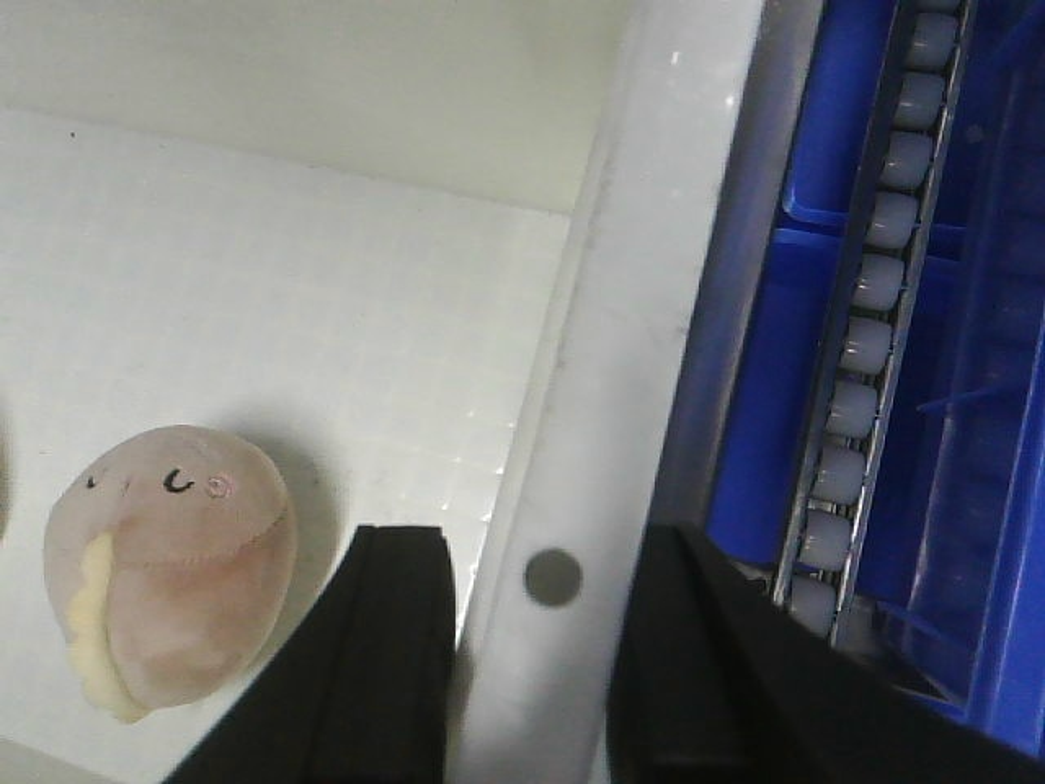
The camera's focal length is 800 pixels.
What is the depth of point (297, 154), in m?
0.346
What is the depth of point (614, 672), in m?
0.096
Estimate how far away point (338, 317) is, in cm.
34.5
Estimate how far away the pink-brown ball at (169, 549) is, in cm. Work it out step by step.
Physical size ≈ 8.8 cm
Edge pixels: (129, 439), (221, 689)
Apparent size = √((221 - 129)² + (689 - 439)²) = 266 px
Distance = focal length × physical size / apparent size = 800 × 8.8 / 266 = 26.5 cm
